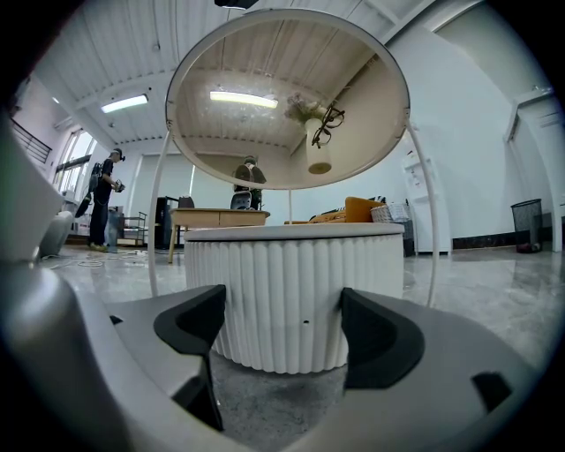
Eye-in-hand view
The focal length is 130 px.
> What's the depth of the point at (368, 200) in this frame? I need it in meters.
It's about 1.145 m away.
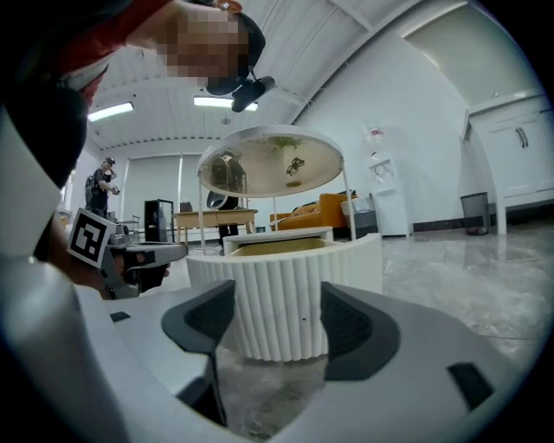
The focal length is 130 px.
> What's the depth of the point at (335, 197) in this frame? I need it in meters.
It's about 1.402 m away.
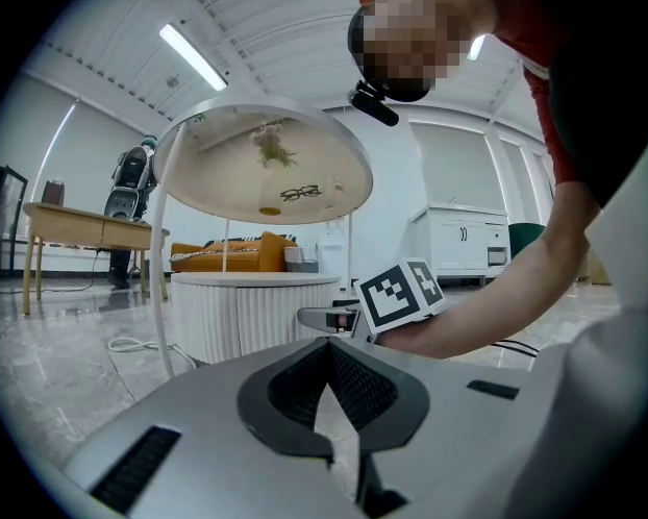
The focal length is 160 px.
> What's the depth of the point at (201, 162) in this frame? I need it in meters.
It's about 0.255 m away.
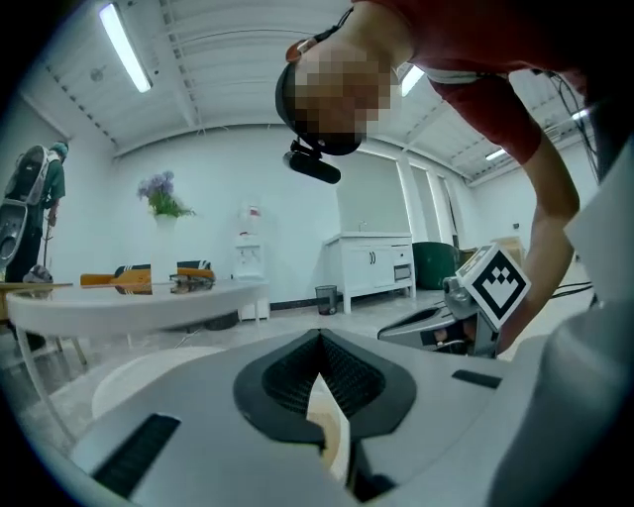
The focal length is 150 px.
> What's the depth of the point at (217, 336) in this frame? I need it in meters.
It's about 0.957 m away.
